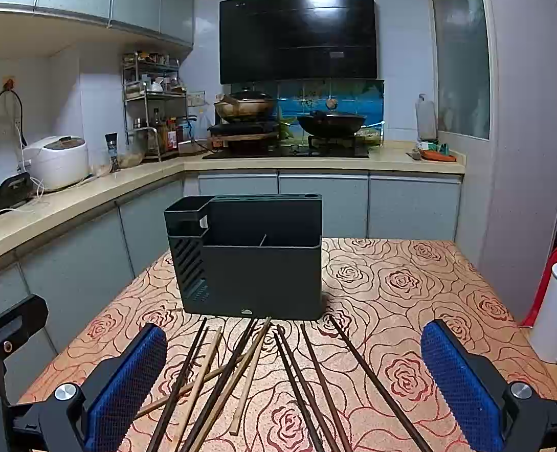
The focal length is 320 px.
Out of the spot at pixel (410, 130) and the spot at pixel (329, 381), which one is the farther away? The spot at pixel (410, 130), I'd say.
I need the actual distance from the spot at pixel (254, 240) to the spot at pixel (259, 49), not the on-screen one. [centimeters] About 143.0 cm, straight-line.
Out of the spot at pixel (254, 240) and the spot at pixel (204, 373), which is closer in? The spot at pixel (204, 373) is the nearer one.
